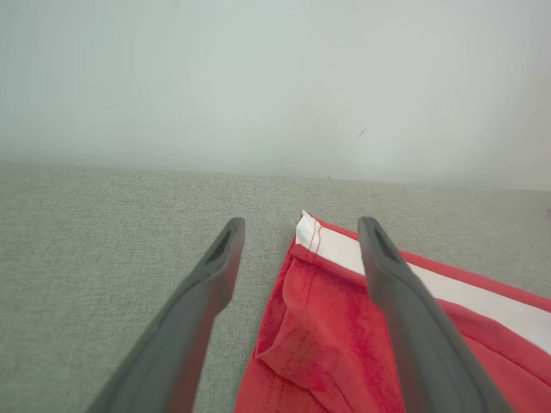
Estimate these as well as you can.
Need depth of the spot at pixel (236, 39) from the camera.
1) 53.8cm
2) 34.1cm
2
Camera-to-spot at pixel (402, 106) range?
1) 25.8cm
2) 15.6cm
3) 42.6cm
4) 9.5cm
3
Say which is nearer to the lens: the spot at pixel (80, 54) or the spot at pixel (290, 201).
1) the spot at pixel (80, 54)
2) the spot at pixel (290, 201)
2
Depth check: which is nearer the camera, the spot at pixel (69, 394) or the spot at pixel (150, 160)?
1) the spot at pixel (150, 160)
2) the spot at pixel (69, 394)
2
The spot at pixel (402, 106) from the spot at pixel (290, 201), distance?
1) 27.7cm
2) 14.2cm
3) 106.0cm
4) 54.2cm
1
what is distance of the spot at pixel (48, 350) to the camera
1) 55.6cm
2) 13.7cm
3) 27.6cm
2
